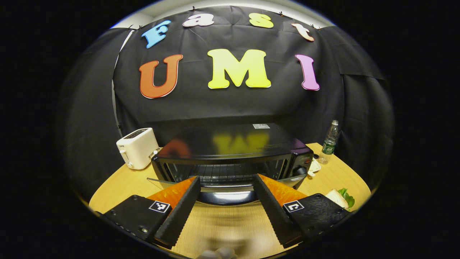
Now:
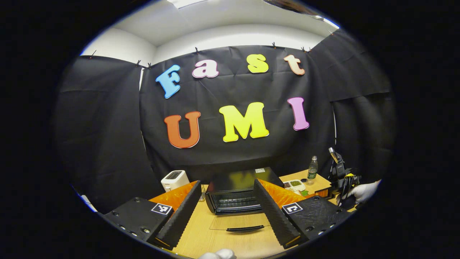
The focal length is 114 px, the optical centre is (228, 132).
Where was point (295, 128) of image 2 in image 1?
[304, 87]
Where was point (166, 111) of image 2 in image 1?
[144, 60]
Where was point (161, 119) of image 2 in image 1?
[136, 68]
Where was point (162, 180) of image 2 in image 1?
[118, 141]
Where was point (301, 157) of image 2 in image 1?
[307, 126]
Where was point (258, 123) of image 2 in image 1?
[257, 70]
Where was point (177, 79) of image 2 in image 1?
[165, 30]
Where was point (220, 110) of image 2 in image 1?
[209, 52]
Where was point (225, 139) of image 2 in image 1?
[210, 85]
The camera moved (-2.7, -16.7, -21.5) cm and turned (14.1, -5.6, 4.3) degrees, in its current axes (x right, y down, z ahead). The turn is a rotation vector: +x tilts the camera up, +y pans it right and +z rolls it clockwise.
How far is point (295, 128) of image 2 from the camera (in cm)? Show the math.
In image 1: (304, 87)
Lens distortion: too large to triangulate
Estimated depth ≈ 74.3 cm
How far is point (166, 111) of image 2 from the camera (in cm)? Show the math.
In image 1: (144, 60)
Lens distortion: too large to triangulate
Estimated depth ≈ 81.8 cm
